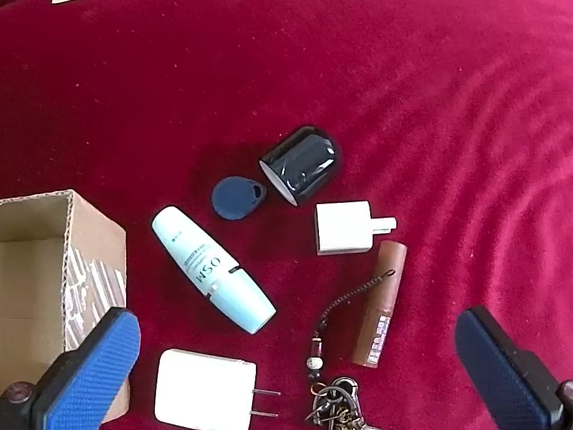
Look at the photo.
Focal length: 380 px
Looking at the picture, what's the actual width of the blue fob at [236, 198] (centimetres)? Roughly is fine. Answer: ~3 cm.
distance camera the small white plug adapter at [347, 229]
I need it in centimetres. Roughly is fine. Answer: ~21 cm.
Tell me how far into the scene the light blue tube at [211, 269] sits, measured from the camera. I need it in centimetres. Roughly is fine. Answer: ~20 cm.
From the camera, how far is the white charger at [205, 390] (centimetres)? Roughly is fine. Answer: ~18 cm.
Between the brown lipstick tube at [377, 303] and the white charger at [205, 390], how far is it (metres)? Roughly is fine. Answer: ~0.11 m.
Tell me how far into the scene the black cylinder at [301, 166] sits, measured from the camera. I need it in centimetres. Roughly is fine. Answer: ~21 cm.
